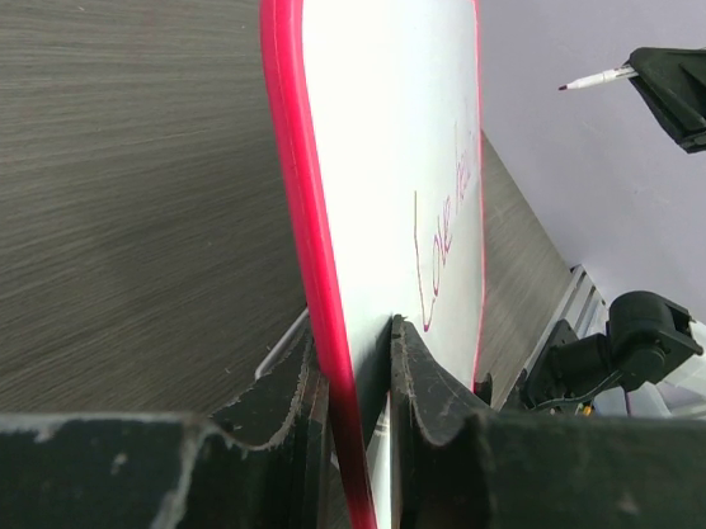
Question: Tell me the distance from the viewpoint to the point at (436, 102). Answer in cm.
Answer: 21.2 centimeters

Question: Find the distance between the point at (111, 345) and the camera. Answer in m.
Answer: 0.253 meters

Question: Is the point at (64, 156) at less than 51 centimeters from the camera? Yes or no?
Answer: yes

